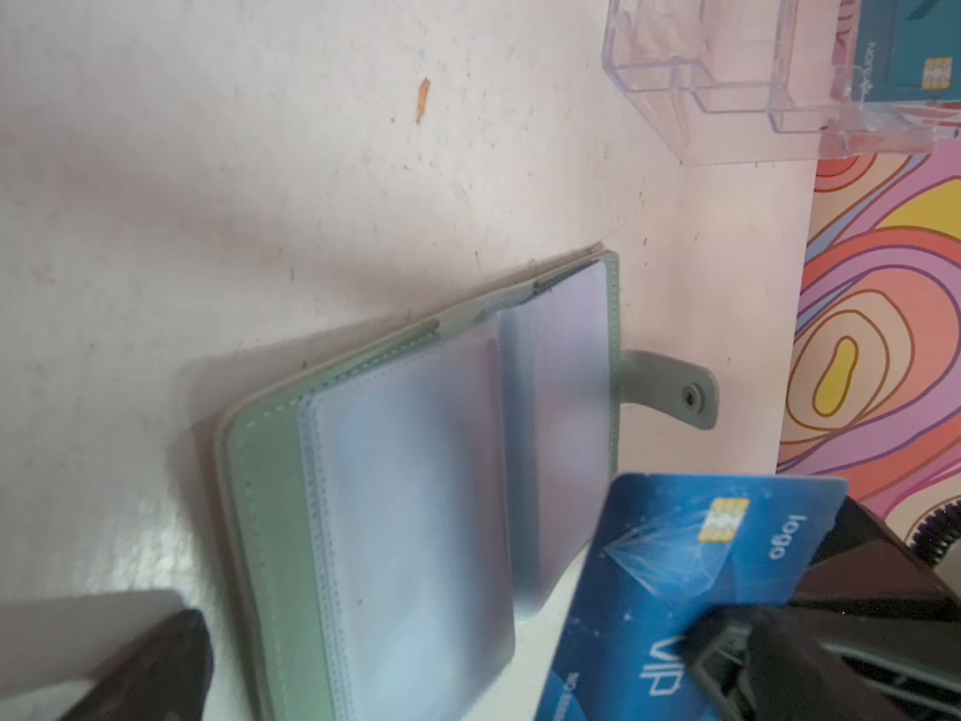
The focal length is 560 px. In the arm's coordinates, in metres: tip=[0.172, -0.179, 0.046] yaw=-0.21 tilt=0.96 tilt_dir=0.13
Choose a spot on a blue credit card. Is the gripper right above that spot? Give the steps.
Blue credit card: pixel (698, 542)
Going straight down, the gripper lands at: (330, 571)
Offset right in the picture ≈ 0.053 m
Offset up in the picture ≈ 0.002 m
Picture right, in the arm's axes = (cos(yaw), sin(yaw)) = (cos(-0.21), sin(-0.21)) = (0.978, -0.208)
Picture up, in the arm's axes = (-sin(yaw), cos(yaw)) = (0.208, 0.978)
Move = offset right × picture right + offset up × picture up = 0.053 × (0.978, -0.208) + 0.002 × (0.208, 0.978) = (0.052, -0.009) m
New position = tip + move = (0.172, -0.179) + (0.052, -0.009) = (0.224, -0.188) m
Length of the move = √(0.052² + (-0.009)²) = 0.053 m
Lined up (within 0.02 m)? 0.053 ≥ 0.02, so no
